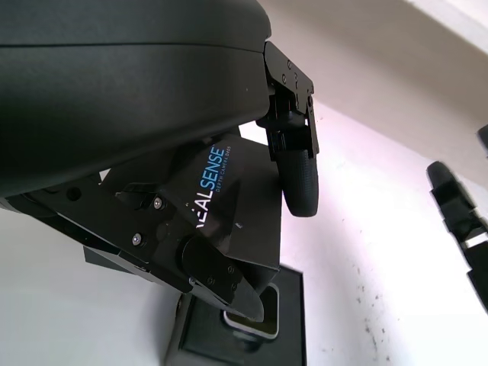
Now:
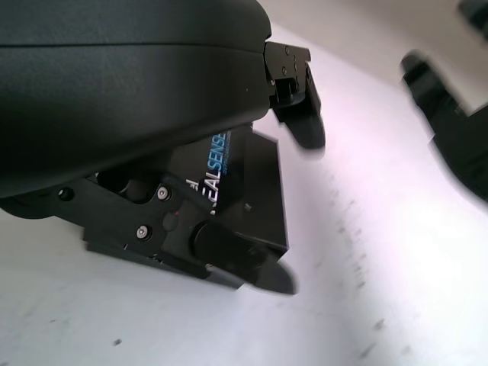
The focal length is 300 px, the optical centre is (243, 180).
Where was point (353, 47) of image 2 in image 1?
[379, 121]
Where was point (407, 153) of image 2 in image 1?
[432, 234]
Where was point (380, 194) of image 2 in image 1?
[404, 286]
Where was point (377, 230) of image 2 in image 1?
[401, 329]
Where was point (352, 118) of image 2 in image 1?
[378, 199]
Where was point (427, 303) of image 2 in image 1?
out of view
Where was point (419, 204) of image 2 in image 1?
[444, 295]
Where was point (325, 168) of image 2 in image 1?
[353, 261]
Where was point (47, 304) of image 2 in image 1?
out of view
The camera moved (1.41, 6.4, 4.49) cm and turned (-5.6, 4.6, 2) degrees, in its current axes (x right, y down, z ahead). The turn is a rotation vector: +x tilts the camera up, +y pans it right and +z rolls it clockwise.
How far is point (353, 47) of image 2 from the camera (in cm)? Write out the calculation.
In image 1: (379, 121)
Lens distortion: small
Without the rotation = (379, 121) rotated by (5.6, -4.6, -2) degrees = (351, 88)
Disparity in y = 88 - 47 = 41 px
Pixels from centre = 88 - 180 = -92 px
Depth = (focal length * move down - pixels from centre * move ahead) / disparity = (300 * 6.4 - (-92) * 4.49) / 41 = (1920 - (-413.08)) / 41 = 2333.08 / 41 = 56.9 cm
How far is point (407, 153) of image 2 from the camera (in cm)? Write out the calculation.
In image 1: (432, 234)
Lens distortion: small
Without the rotation = (432, 234) rotated by (5.6, -4.6, -2) degrees = (399, 197)
Disparity in y = 197 - 153 = 44 px
Pixels from centre = 197 - 180 = 17 px
Depth = (focal length * move down - pixels from centre * move ahead) / disparity = (300 * 6.4 - 17 * 4.49) / 44 = (1920 - 76.33) / 44 = 1843.67 / 44 = 41.9 cm
